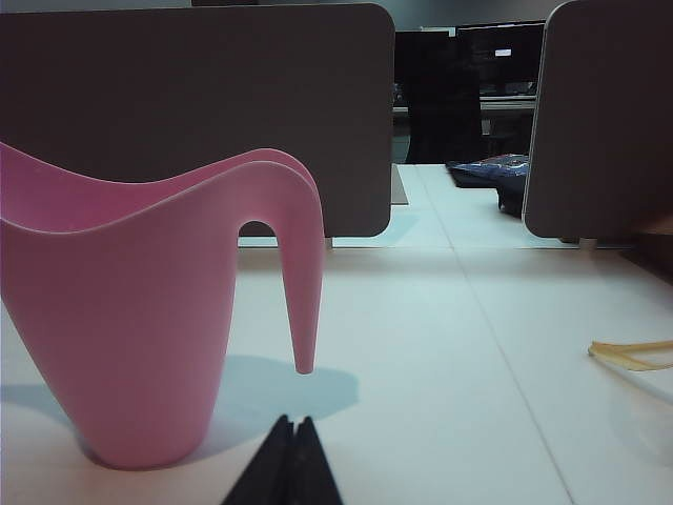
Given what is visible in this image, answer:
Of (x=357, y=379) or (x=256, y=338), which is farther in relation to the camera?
(x=256, y=338)

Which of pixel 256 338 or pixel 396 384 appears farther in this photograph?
pixel 256 338

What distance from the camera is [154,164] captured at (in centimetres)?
71.1

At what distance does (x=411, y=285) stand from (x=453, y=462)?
30.4cm

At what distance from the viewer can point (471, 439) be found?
36.5 centimetres

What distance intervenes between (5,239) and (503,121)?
3.78 m

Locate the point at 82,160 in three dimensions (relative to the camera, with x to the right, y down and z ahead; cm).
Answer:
(-38.5, -13.4, 71.3)

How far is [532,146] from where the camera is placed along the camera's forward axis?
0.69 meters

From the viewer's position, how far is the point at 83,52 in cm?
65.4

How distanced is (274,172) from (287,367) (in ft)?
0.76

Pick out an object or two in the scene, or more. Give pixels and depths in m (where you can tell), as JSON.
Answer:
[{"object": "dark blue bag", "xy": [491, 175]}, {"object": "yellow strip", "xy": [631, 355], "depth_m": 0.464}]

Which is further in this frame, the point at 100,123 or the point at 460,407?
the point at 100,123

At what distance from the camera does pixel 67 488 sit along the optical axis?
1.065 ft

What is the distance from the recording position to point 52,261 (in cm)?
25.8

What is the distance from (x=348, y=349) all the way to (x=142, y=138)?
449 mm

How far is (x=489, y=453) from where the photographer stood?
1.152 feet

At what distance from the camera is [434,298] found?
59.4cm

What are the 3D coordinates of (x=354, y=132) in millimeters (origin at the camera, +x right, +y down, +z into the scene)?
(18, -170, 684)
